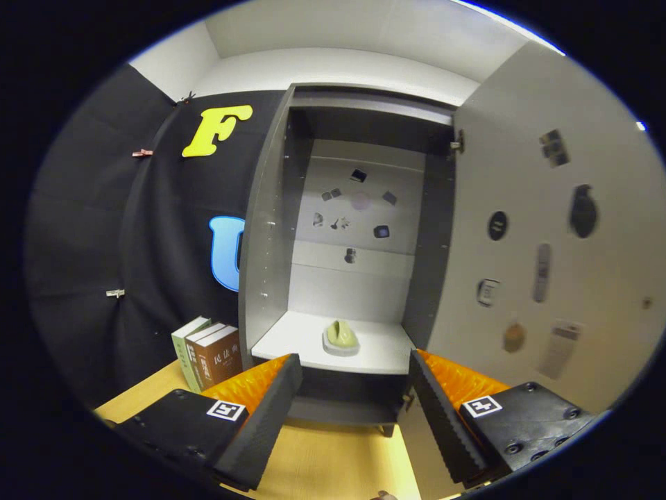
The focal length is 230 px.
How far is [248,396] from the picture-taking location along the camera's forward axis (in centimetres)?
8.4

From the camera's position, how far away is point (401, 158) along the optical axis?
25.04 inches

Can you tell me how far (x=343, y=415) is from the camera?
15.25 inches

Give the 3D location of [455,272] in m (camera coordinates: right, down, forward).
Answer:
(0.211, 0.044, 0.353)

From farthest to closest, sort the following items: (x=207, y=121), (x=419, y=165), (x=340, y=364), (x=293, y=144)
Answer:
(x=207, y=121) → (x=419, y=165) → (x=293, y=144) → (x=340, y=364)

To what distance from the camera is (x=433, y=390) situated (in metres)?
0.08

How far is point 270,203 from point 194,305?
25.03 inches

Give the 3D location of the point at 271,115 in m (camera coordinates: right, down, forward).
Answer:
(-0.260, -0.612, 0.734)

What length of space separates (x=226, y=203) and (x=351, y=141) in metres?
0.49

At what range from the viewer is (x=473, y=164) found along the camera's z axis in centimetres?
31.1

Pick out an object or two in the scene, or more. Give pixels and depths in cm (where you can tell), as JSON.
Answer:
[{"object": "pale door", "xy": [565, 229]}, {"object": "tall grey open cabinet", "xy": [350, 229], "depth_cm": 66.1}, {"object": "wooden counter", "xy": [329, 465]}]

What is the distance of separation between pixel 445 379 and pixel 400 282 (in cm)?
57.0

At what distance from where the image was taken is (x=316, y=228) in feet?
2.19

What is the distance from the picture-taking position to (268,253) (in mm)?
458

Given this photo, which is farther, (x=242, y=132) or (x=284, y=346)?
(x=242, y=132)

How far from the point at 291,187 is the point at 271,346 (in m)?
0.42

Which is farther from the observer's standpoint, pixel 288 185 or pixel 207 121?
pixel 207 121

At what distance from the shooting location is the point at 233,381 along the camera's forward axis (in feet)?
0.31
